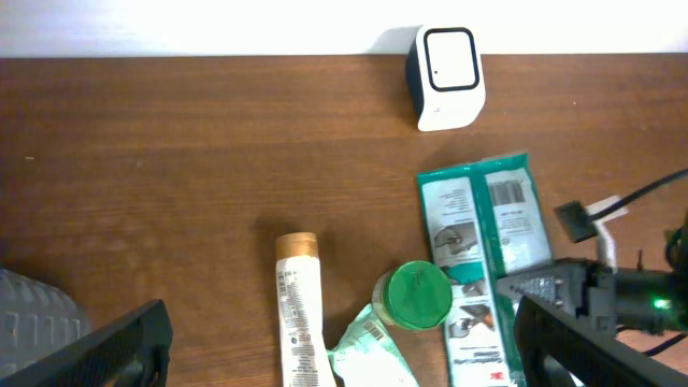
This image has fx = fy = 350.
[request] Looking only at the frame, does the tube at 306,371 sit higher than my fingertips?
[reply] no
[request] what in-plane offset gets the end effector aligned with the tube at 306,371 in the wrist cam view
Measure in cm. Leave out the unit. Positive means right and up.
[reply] -3.9, -24.1
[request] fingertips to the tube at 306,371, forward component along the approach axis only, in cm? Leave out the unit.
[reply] 16.4
